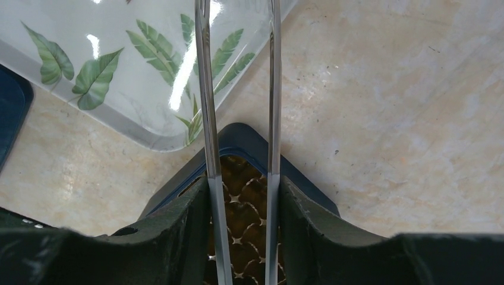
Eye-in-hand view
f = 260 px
Question: How much more forward travel do the fingers need to be level with the leaf-print tray at pixel (104, 50)?
Answer: 13.9 centimetres.

Question: Am I to the right of the leaf-print tray at pixel (104, 50), meaning I should slide left? Write 1 for yes and 0 for no.
Answer: 1

